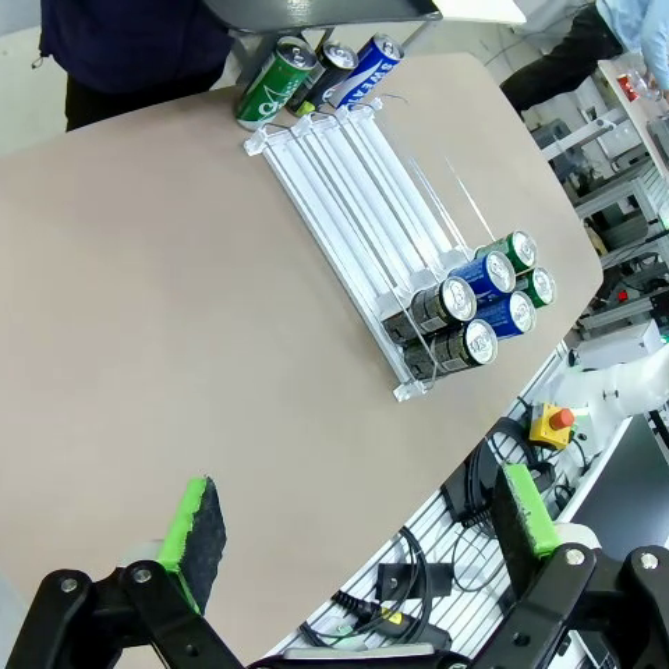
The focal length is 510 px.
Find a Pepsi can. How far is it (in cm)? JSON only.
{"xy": [489, 275], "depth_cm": 56.1}
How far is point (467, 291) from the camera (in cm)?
55.5
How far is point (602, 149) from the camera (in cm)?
366.9
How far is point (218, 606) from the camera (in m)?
0.455
